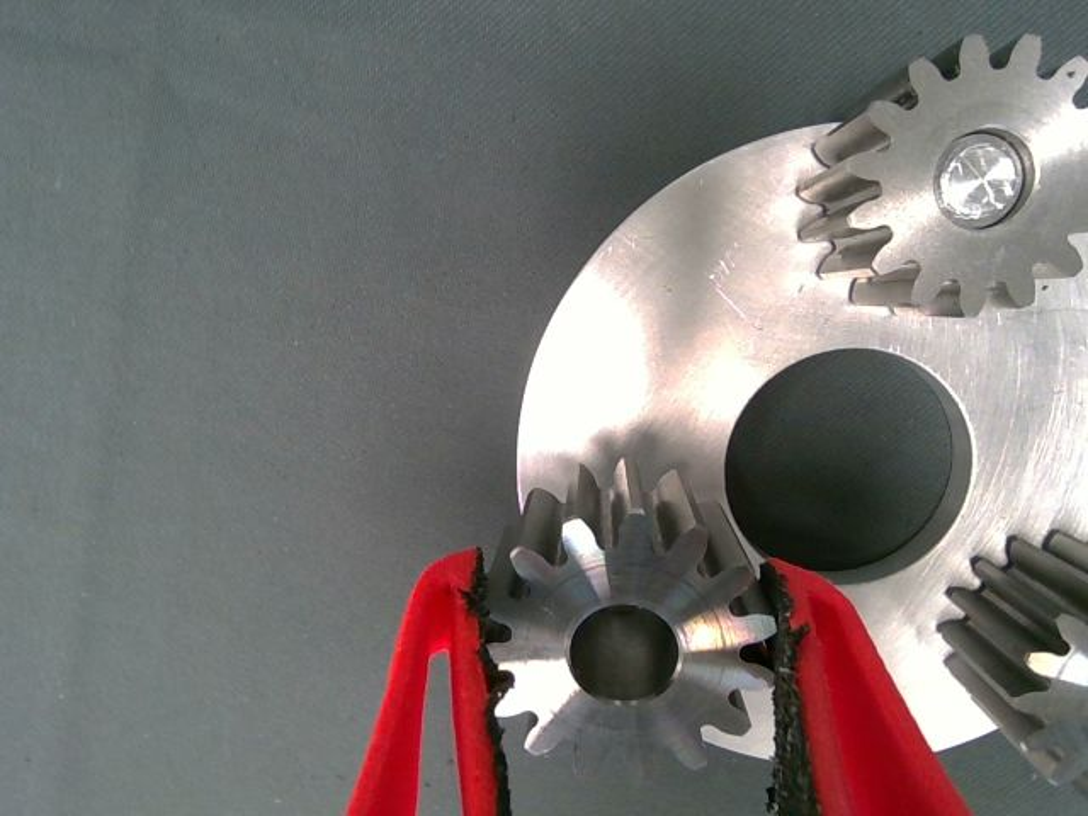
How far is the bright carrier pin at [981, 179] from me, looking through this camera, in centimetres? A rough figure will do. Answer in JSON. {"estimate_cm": 10}
